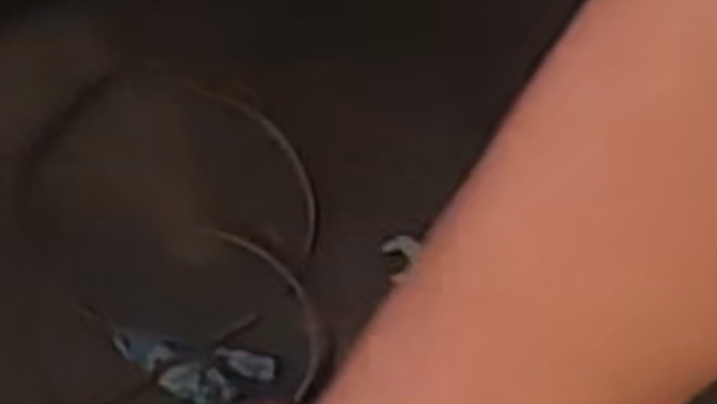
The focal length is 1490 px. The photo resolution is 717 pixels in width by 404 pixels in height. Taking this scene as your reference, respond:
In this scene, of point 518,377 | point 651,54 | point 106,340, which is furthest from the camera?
point 106,340

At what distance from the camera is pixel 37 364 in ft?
3.998

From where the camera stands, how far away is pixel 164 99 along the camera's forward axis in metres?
1.283

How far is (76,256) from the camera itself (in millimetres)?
1285

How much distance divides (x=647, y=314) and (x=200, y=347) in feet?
2.933

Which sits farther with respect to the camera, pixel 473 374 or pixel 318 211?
pixel 318 211

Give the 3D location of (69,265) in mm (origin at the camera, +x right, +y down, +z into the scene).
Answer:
(-249, 55, 1281)

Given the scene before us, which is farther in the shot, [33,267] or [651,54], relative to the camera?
[33,267]

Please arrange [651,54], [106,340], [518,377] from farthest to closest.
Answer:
[106,340] → [518,377] → [651,54]

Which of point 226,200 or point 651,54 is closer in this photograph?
point 651,54

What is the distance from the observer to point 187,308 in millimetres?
1280

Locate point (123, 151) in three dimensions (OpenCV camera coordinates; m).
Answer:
(-0.204, -0.044, 1.287)

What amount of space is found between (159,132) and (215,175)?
61 millimetres

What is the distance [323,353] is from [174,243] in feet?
0.566

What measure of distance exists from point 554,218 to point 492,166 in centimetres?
1.9

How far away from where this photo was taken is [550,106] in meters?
0.346

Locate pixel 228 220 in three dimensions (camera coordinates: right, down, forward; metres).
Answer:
(-0.113, 0.016, 1.291)

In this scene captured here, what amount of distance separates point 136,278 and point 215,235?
0.078 metres

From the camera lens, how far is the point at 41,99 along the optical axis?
4.161ft

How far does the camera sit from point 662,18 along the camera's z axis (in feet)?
1.079

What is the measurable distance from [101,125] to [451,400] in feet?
3.093

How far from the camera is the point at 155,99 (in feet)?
4.206

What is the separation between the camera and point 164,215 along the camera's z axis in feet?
4.237
